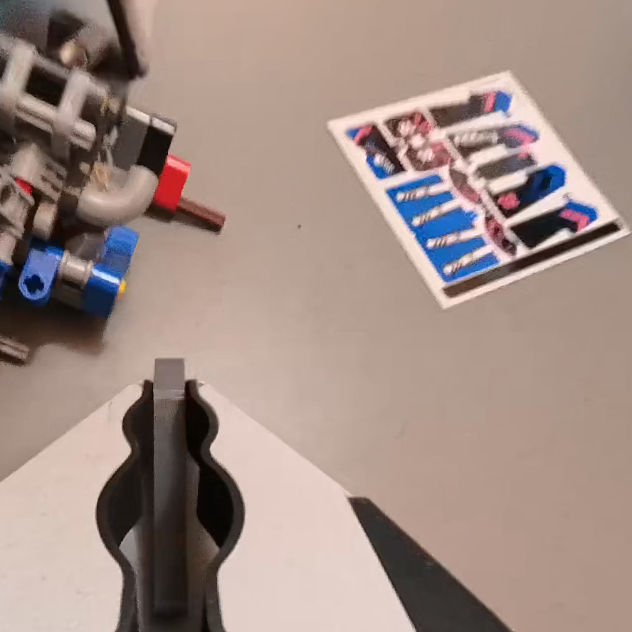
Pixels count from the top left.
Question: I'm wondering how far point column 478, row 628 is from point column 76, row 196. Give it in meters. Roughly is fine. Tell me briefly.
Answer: Going straight from point column 76, row 196 to point column 478, row 628 covers 0.12 m.

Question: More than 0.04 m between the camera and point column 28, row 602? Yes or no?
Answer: Yes.

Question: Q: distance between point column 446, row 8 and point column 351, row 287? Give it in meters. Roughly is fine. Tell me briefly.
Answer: The estimated distance from point column 351, row 287 to point column 446, row 8 is 0.14 m.

